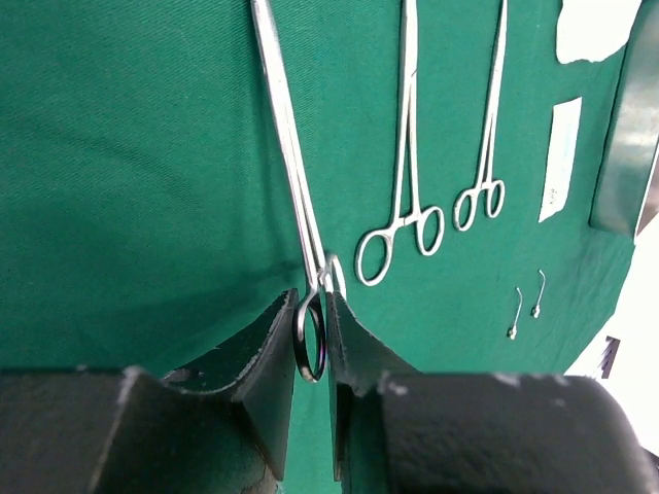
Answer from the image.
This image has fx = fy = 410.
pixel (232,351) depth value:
8.8cm
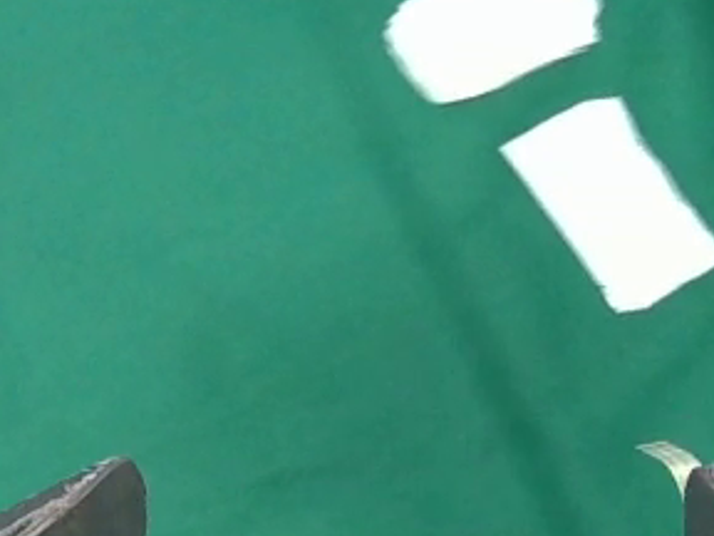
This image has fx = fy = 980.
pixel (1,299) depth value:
42.2cm
